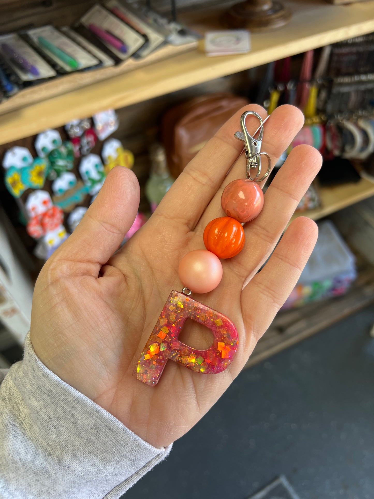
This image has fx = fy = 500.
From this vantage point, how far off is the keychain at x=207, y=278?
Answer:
about 9.4 in
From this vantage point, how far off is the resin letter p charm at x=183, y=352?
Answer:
about 9.3 in
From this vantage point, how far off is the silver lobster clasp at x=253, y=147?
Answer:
about 10.2 in
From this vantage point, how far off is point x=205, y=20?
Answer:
about 12.1 in
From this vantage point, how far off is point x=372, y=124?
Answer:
about 15.2 in
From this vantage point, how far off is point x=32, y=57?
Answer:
about 10.3 in
